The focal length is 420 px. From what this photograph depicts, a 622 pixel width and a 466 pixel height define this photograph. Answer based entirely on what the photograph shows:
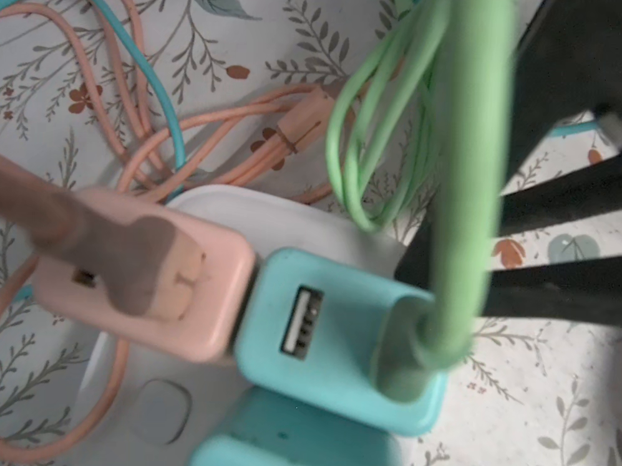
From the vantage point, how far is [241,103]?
18.0cm

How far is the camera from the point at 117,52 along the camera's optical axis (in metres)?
0.188

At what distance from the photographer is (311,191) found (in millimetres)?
168

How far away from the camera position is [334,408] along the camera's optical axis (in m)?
0.081

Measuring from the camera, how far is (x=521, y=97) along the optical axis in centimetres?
6.8

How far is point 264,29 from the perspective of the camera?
188 millimetres

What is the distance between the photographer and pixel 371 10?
0.189 m

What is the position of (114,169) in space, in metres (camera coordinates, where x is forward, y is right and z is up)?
(0.174, -0.079, 0.023)

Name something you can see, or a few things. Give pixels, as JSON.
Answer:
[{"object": "green cable", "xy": [466, 142]}, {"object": "white socket block", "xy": [311, 218]}, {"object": "pink plug", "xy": [149, 278]}]

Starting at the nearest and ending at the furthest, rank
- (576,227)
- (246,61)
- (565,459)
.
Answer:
(565,459) < (576,227) < (246,61)

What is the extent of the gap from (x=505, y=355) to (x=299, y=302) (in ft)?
0.333

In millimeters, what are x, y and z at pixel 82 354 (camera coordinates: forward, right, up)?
(155, -83, -42)

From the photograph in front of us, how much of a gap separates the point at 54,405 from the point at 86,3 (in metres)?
0.159

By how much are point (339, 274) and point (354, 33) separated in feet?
0.444

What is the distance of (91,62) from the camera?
187mm

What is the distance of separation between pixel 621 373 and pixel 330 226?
117mm

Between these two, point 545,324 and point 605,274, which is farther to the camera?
point 545,324

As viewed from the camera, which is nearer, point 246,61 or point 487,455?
point 487,455
